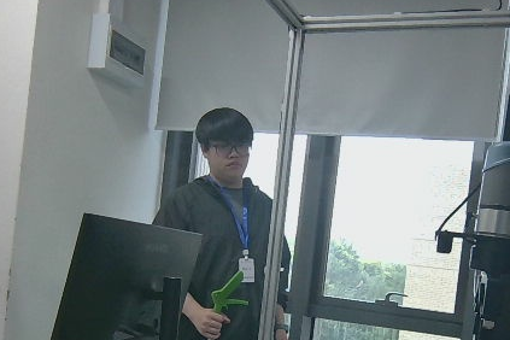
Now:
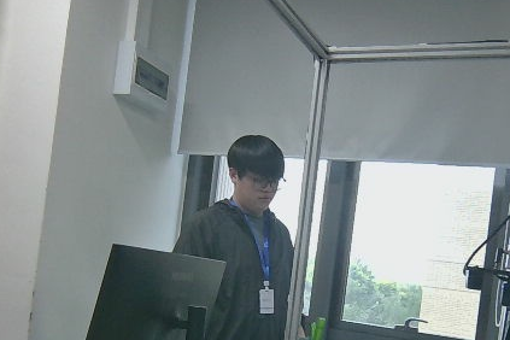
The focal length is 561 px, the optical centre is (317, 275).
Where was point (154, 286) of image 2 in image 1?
[128, 256]
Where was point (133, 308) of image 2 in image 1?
[106, 278]
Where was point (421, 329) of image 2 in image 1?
[401, 303]
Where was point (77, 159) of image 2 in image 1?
[52, 135]
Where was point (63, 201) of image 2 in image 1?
[38, 178]
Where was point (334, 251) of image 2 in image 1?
[315, 227]
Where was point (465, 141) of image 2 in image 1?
[444, 115]
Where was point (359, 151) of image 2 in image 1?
[339, 125]
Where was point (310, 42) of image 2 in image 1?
[284, 11]
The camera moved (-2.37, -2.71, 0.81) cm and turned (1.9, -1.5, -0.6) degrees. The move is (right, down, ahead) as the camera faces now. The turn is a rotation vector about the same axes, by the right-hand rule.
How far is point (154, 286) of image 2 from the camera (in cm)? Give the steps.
In image 1: (128, 256)
Lens distortion: small
Corrected for the turn = (128, 256) rotated by (-1.9, 1.5, 0.6) degrees = (144, 273)
Disparity in y = 273 - 286 = -13 px
Pixels from centre = 273 - 275 = -2 px
Depth = (focal length * move down - pixels from centre * move ahead) / disparity = (561 * (-2.71) - (-2) * 0.81) / (-13) = (-1520.31 - (-1.62)) / (-13) = -1518.69 / (-13) = 116.8 cm
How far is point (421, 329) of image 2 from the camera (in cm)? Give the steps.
In image 1: (401, 303)
Lens distortion: small
Corrected for the turn = (401, 303) rotated by (-1.9, 1.5, 0.6) degrees = (416, 323)
Disparity in y = 323 - 329 = -6 px, too small to triangulate
Depth by eye ~ 273.4 cm
